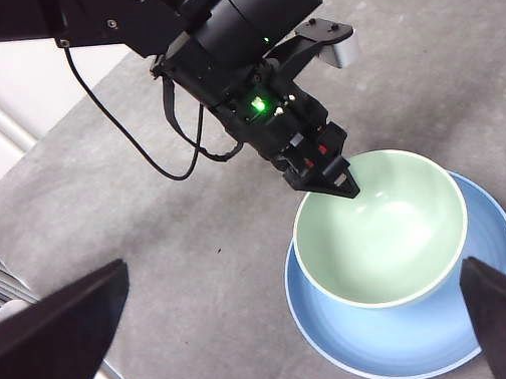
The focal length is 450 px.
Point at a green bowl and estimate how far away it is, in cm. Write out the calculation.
Position in the image: (376, 250)
Edge pixels: (316, 285), (450, 176)
Size in pixels = √((450 - 316)² + (285 - 176)²) = 173 px
Real size ≈ 13.6 cm
Depth = focal length · real size / size in pixels = 450 · 13.6 / 173 = 35.4 cm
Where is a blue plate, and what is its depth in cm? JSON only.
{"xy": [421, 340], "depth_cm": 35.8}
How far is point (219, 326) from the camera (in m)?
0.435
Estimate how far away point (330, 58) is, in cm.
33.4
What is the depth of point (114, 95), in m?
0.783
